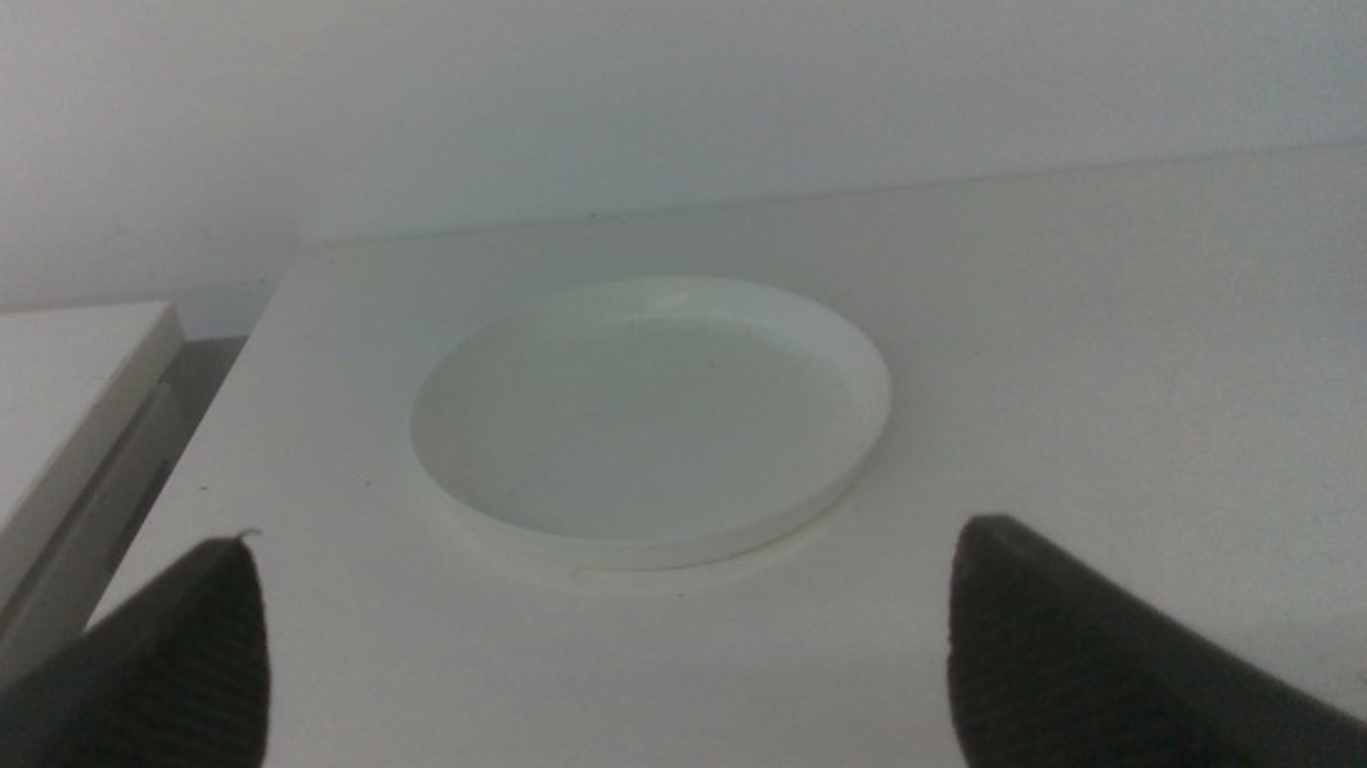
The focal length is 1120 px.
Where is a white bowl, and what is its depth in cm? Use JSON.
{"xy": [647, 423], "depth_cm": 44.5}
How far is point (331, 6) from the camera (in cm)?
57.3
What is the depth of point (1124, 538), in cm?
36.0
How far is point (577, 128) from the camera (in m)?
0.603
